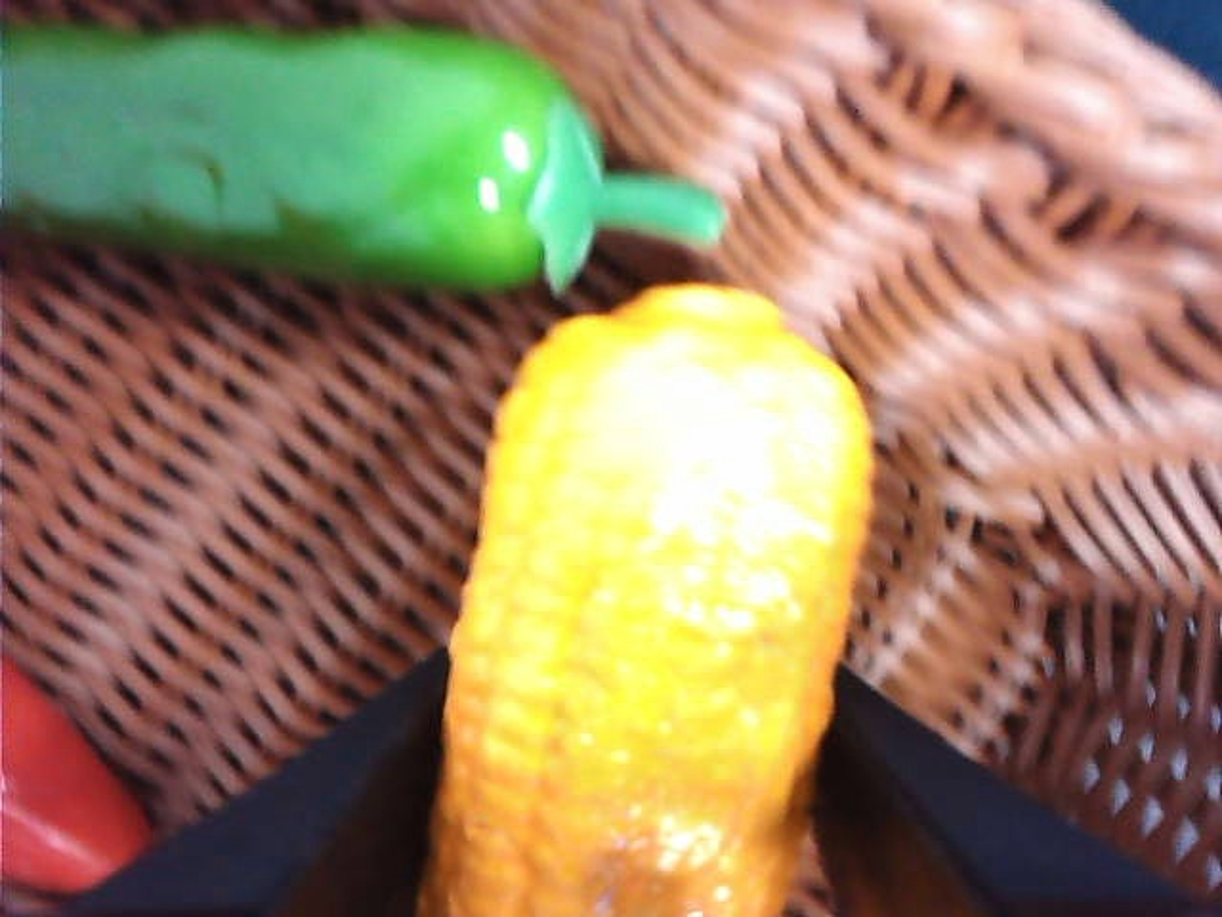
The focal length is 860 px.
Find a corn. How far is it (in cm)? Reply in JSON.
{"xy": [657, 614], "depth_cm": 8.4}
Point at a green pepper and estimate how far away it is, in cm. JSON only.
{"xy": [287, 153], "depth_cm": 10.4}
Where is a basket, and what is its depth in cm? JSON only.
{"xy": [991, 287], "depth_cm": 10.2}
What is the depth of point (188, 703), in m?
0.143
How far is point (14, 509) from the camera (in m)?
0.141
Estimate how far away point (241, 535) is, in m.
0.141
